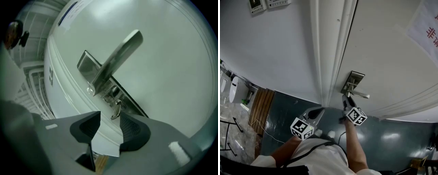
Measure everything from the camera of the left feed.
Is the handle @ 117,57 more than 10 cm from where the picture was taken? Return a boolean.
False
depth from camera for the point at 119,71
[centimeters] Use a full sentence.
Along the camera's viewing axis, the point at 119,71 is 12.2 cm out.
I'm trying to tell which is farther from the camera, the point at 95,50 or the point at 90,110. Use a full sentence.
Measured from the camera, the farther of the point at 95,50 and the point at 90,110 is the point at 90,110.
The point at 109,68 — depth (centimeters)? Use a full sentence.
The camera sees the point at 109,68 at a depth of 6.6 cm.
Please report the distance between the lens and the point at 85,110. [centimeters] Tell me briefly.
The depth at the point at 85,110 is 19.7 cm.
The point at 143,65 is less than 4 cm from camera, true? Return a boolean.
False
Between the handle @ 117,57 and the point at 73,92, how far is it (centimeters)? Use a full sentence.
The direct distance between the point at 73,92 and the handle @ 117,57 works out to 22.7 cm.
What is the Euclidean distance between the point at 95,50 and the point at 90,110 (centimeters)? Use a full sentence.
Between the point at 95,50 and the point at 90,110, the distance is 21.0 cm.
